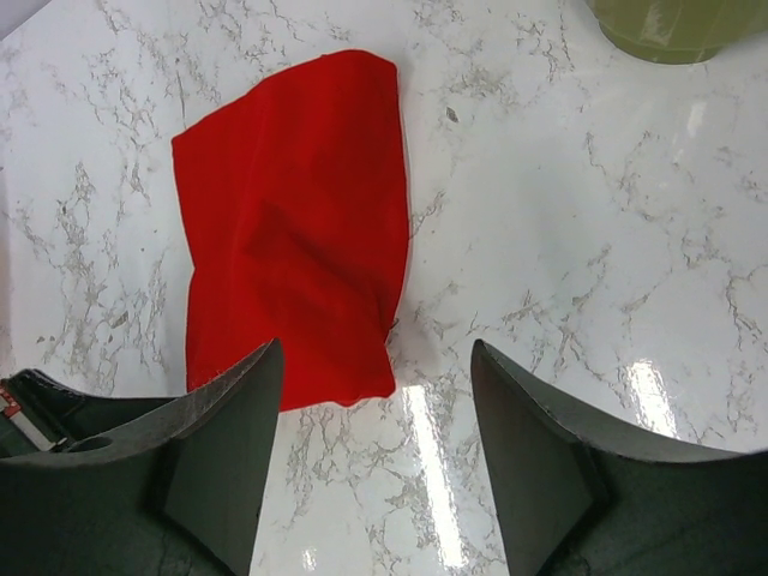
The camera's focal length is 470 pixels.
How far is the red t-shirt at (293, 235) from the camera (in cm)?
32.8
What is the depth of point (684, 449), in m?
0.069
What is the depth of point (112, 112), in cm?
48.0
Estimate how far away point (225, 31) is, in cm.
42.4
